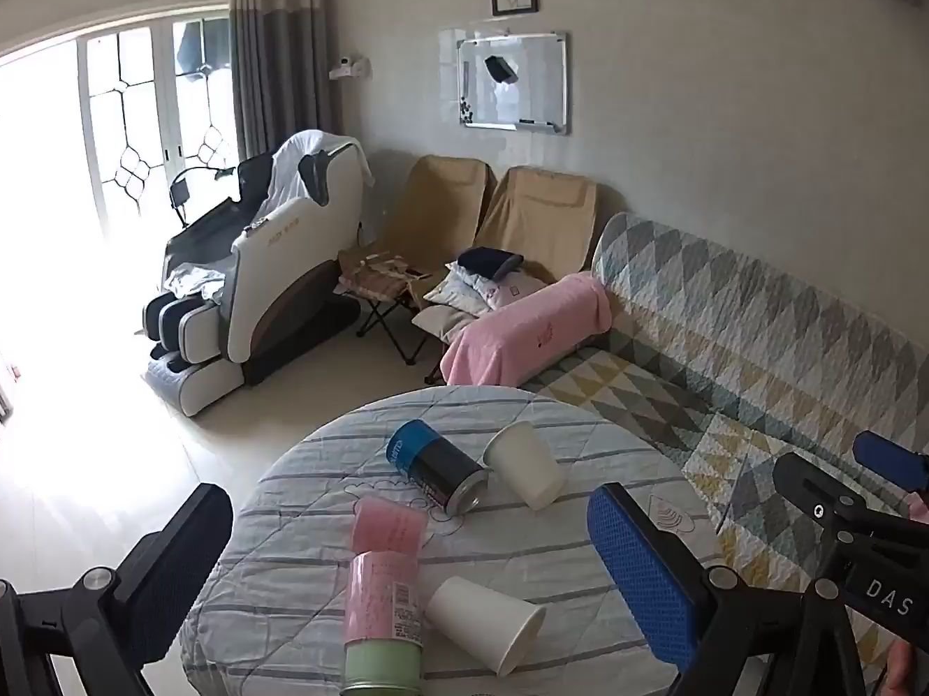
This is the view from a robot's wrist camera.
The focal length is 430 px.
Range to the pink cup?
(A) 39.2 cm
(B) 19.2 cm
(A)

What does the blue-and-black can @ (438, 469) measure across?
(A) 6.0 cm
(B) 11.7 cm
(A)

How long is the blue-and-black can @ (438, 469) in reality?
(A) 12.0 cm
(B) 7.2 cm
(A)

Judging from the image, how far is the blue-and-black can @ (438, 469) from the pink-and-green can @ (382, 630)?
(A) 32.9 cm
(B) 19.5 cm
(B)

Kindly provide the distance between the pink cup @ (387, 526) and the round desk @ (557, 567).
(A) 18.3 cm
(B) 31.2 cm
(A)

